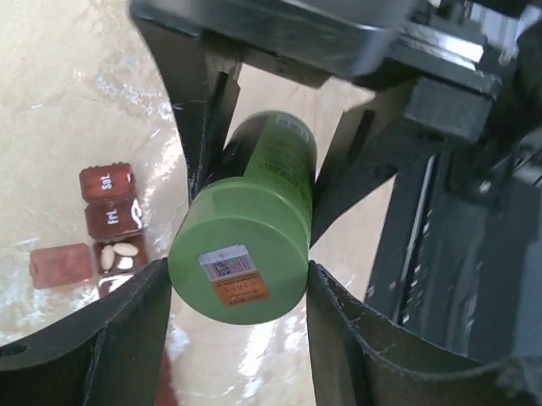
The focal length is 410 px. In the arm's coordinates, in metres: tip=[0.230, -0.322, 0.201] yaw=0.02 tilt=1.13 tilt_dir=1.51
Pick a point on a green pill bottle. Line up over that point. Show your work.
Green pill bottle: at (238, 257)
Going straight down, the gripper lands at: (238, 273)
Offset right in the picture ~ -0.002 m
Offset up in the picture ~ 0.004 m
Picture right, in the arm's axes = (cos(yaw), sin(yaw)) = (cos(0.02), sin(0.02)) = (1.000, 0.020)
Picture up, in the arm's axes = (-sin(yaw), cos(yaw)) = (-0.020, 1.000)
Move = offset right * picture right + offset up * picture up = -0.002 * (1.000, 0.020) + 0.004 * (-0.020, 1.000) = (-0.002, 0.004) m
New position = tip + move = (0.230, -0.322) + (-0.002, 0.004) = (0.228, -0.318) m
Distance to move = sqrt((-0.002)**2 + 0.004**2) = 0.004 m
Lined up before moving (within 0.02 m)? 0.004 < 0.02, so yes
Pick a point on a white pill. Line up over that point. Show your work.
White pill: at (123, 249)
Going straight down, the gripper lands at: (238, 273)
Offset right in the picture ~ -0.066 m
Offset up in the picture ~ 0.038 m
Picture right, in the arm's axes = (cos(yaw), sin(yaw)) = (cos(0.02), sin(0.02)) = (1.000, 0.020)
Picture up, in the arm's axes = (-sin(yaw), cos(yaw)) = (-0.020, 1.000)
Move = offset right * picture right + offset up * picture up = -0.066 * (1.000, 0.020) + 0.038 * (-0.020, 1.000) = (-0.067, 0.037) m
New position = tip + move = (0.230, -0.322) + (-0.067, 0.037) = (0.163, -0.285) m
Distance to move = sqrt((-0.067)**2 + 0.037**2) = 0.077 m
Lined up before moving (within 0.02 m)? 0.077 >= 0.02, so no
